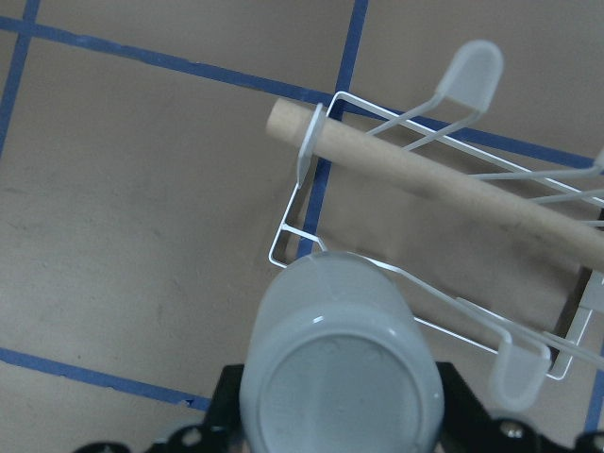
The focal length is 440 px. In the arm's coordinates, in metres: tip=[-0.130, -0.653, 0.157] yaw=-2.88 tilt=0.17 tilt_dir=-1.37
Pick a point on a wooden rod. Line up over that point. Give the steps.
Wooden rod: at (444, 175)
Where the gripper would land: (336, 384)
Error right in the picture ≈ 0.039 m
Error up in the picture ≈ 0.075 m
Picture right, in the arm's axes = (cos(yaw), sin(yaw)) = (cos(-2.88), sin(-2.88)) = (-0.966, -0.259)
Picture up, in the arm's axes = (-sin(yaw), cos(yaw)) = (0.259, -0.966)
Move = error right × picture right + error up × picture up = 0.039 × (-0.966, -0.259) + 0.075 × (0.259, -0.966) = (-0.018, -0.083) m
New position = tip + move = (-0.130, -0.653) + (-0.018, -0.083) = (-0.148, -0.736) m
Distance to move = √((-0.018)² + (-0.083)²) = 0.085 m
Lined up before the move (within 0.02 m)? 0.085 ≥ 0.02, so no
